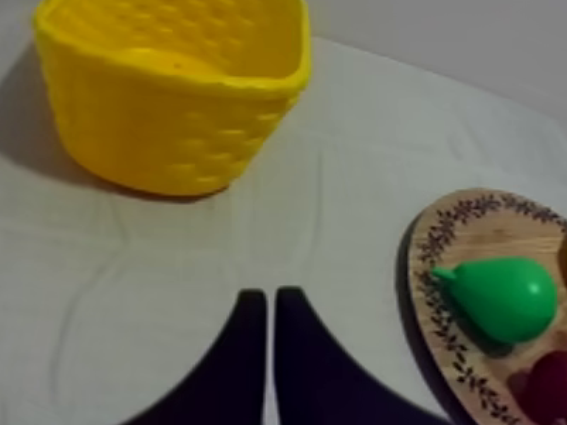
Tell which is farther away: the point at (371,74) or the point at (436,285).
point at (371,74)
What is the depth value of the point at (388,52)? Give it in mm.
719
I'm wondering how far the point at (538,394) is from the point at (265,280). Give it in mm.
213
Is the separation between the point at (538,394) and the camera under 700 millimeters? Return a boolean.
True
Find the difference in distance from the camera, the point at (390,253) versus the point at (265,280). Give it in mm.
64
Estimate the true distance between the point at (436,285) and the point at (149,184). Give it in mm.
229
Find the depth of the point at (149,184). Give it in mm.
382
